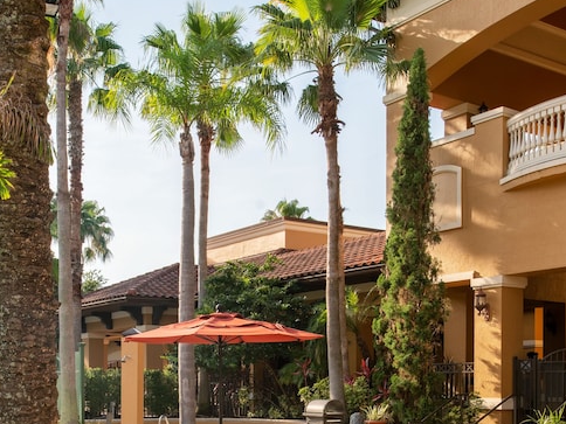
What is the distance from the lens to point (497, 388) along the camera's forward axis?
1652 centimetres

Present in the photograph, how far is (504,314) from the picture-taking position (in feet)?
54.6

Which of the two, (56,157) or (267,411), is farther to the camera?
(267,411)

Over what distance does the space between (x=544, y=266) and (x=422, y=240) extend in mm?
2070

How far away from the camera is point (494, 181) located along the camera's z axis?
17016 millimetres

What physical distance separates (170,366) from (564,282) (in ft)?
33.2

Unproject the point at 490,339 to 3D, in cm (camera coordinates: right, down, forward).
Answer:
(364, 224, 1674)

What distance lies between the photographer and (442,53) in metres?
18.1

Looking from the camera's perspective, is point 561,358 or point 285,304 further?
point 285,304

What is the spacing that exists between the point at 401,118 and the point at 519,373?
494cm

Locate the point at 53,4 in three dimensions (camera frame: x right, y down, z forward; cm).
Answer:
(-282, -256, 1134)

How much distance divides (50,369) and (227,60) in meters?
13.9

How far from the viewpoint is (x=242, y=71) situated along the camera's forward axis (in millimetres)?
19771

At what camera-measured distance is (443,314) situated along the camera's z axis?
54.5 feet

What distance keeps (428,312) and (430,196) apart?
6.76 ft

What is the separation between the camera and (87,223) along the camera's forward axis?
183ft

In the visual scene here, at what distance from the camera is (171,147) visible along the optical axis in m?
20.8

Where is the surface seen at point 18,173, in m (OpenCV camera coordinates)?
(-1.85, -0.27, 6.44)

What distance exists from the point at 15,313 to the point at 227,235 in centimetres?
2662

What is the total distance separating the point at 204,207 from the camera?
20.6 meters

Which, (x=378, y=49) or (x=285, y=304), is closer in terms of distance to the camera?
(x=378, y=49)
